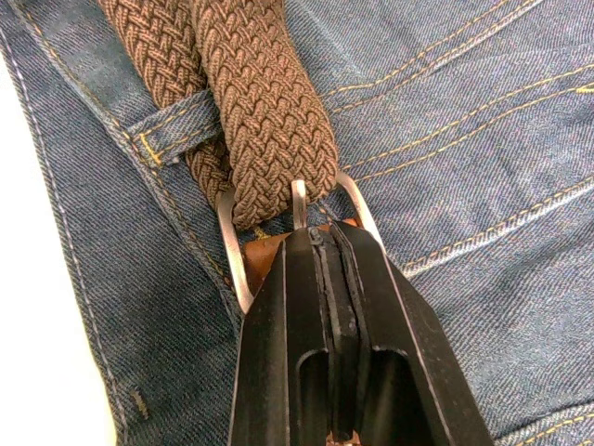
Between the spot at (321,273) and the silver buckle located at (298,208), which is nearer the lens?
spot at (321,273)
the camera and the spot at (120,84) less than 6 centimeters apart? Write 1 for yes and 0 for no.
0
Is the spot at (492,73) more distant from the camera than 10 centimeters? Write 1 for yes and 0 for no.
1
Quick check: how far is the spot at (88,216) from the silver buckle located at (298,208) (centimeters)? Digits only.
7
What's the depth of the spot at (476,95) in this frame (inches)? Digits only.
6
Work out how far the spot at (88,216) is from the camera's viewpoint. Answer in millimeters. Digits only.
116
